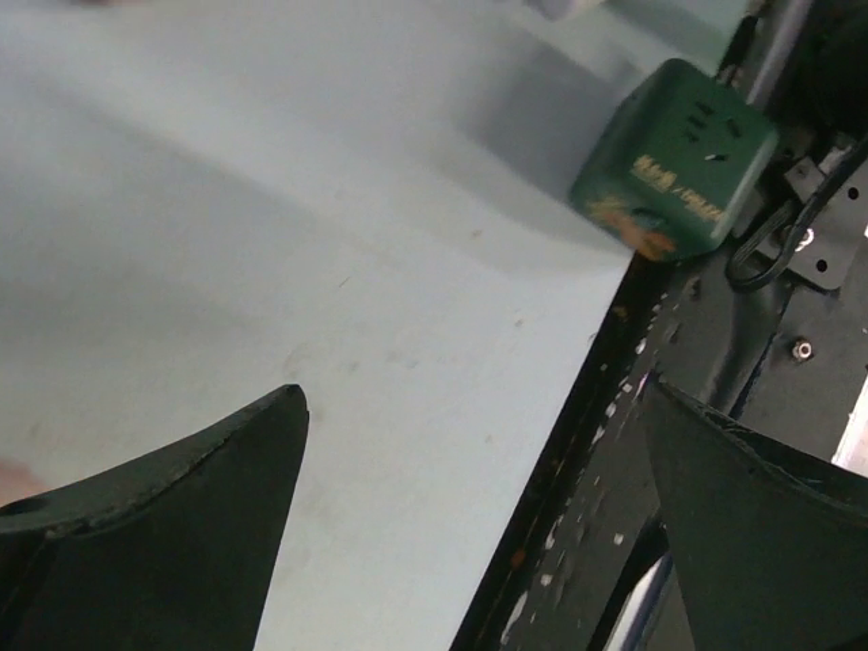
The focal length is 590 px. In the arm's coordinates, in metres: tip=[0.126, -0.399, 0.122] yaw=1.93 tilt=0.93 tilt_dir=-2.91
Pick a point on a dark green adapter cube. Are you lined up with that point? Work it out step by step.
Dark green adapter cube: at (681, 155)
Spot straight below the gripper: (435, 375)
Gap right in the image ≈ 0.090 m
Gap up in the image ≈ 0.085 m
Image right, in the arm's axes = (cos(yaw), sin(yaw)) = (cos(1.93), sin(1.93)) = (-0.352, 0.936)
Image up, in the arm's axes = (-sin(yaw), cos(yaw)) = (-0.936, -0.352)
Move = gap right * image right + gap up * image up = 0.090 * (-0.352, 0.936) + 0.085 * (-0.936, -0.352) = (-0.111, 0.054) m
Goal = tip + move = (0.126, -0.399) + (-0.111, 0.054) = (0.015, -0.345) m
Distance to move = sqrt((-0.111)^2 + 0.054^2) = 0.123 m
Lined up (within 0.02 m)? 0.123 >= 0.02, so no
